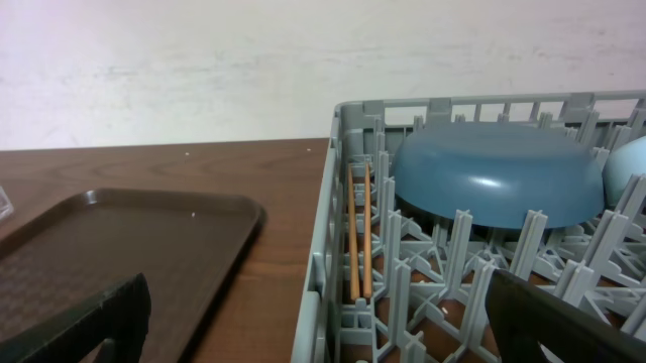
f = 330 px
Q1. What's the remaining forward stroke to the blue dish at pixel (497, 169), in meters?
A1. about 0.177 meters

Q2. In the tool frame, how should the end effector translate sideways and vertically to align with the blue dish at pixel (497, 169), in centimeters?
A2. 14.4 centimeters to the right, then 3.2 centimeters down

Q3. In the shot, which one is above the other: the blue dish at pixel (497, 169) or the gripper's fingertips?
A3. the blue dish at pixel (497, 169)

